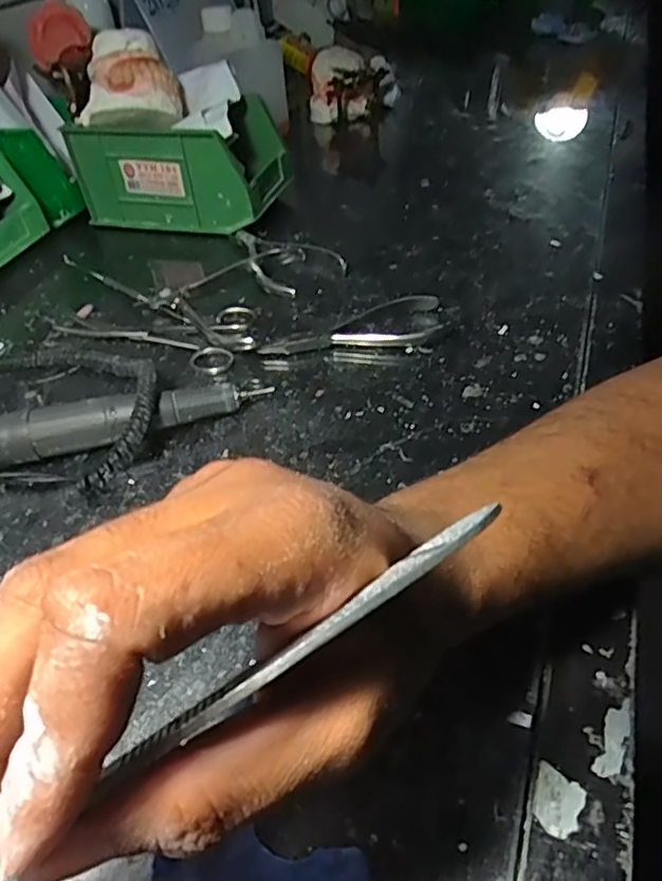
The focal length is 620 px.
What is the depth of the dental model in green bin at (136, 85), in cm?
51.0
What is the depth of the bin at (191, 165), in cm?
56.3
